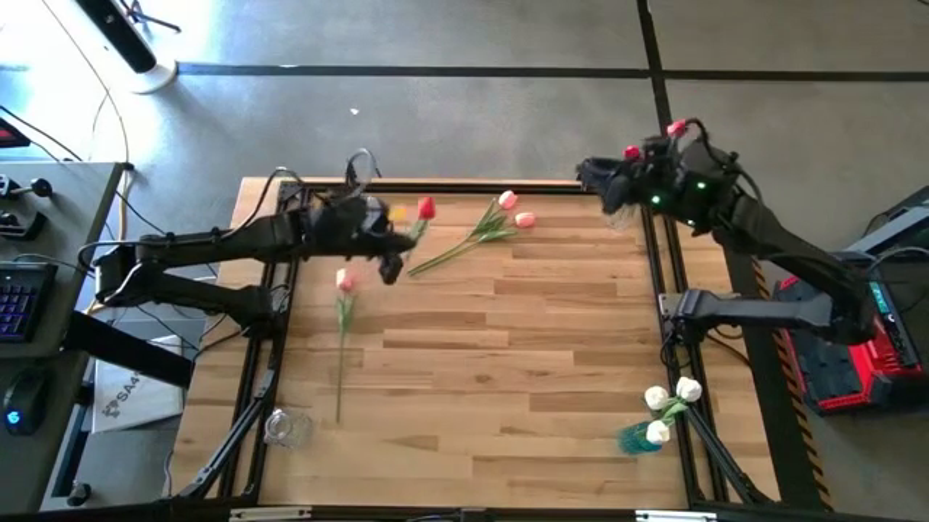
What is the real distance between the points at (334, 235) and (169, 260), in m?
0.239
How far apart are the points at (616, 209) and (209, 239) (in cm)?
61.5
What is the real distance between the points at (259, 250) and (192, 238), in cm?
9.6
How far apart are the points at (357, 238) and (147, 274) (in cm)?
31.5
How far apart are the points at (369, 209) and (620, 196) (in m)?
0.417
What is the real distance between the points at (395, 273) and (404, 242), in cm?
9.7
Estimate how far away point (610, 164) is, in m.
0.784
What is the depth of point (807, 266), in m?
0.653
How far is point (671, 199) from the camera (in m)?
0.695
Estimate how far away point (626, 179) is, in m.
0.673
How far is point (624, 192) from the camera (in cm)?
66.9
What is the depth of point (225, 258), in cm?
72.2
